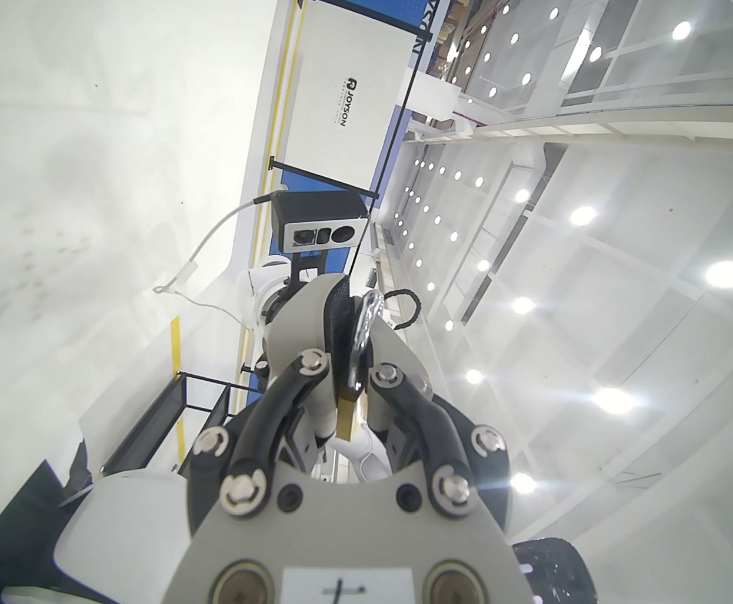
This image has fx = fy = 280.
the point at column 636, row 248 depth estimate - 616.3 centimetres
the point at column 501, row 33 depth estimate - 957.1 centimetres
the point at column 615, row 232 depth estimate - 663.7 centimetres
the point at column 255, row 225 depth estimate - 307.2 centimetres
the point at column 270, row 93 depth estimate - 231.2 centimetres
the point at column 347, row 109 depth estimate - 265.5 centimetres
